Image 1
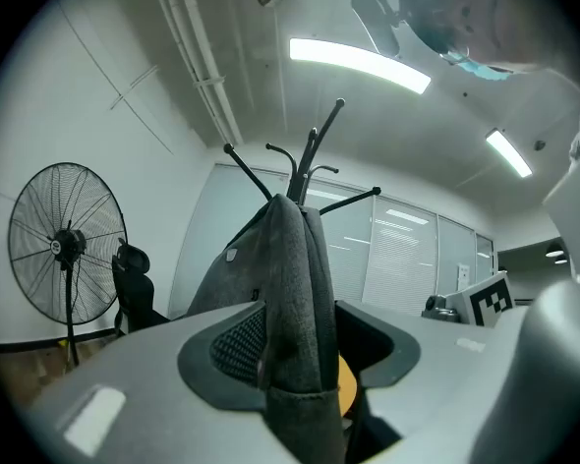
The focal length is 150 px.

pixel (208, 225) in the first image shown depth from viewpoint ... 1.63 m
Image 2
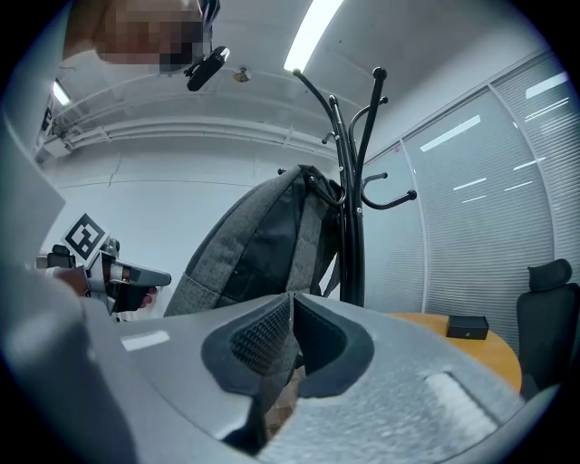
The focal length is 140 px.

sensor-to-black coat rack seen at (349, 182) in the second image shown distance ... 0.26 m
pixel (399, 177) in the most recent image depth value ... 1.17 m
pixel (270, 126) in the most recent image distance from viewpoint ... 1.45 m
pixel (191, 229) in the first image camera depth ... 1.62 m
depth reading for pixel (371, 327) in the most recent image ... 0.05 m
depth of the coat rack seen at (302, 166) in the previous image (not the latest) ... 0.37 m
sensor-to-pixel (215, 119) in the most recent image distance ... 1.21 m
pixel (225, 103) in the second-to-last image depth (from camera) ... 1.23 m
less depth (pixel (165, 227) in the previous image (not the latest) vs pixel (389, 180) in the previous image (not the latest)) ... pixel (165, 227) in the previous image (not the latest)
